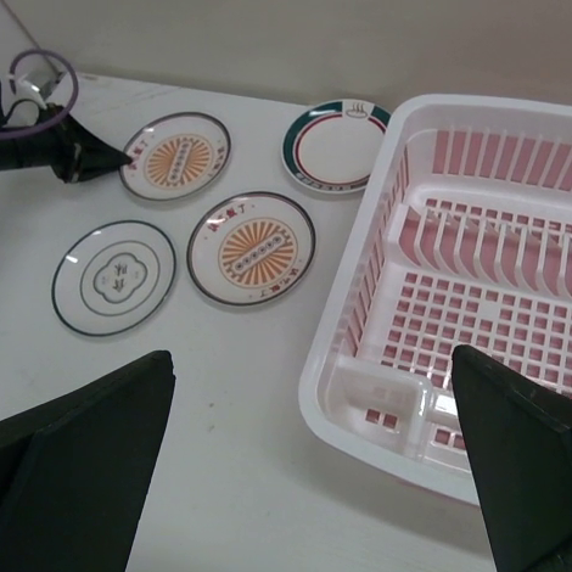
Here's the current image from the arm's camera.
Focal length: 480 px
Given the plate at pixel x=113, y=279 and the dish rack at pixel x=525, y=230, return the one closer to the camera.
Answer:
The dish rack
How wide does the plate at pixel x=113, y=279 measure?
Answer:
18.0 cm
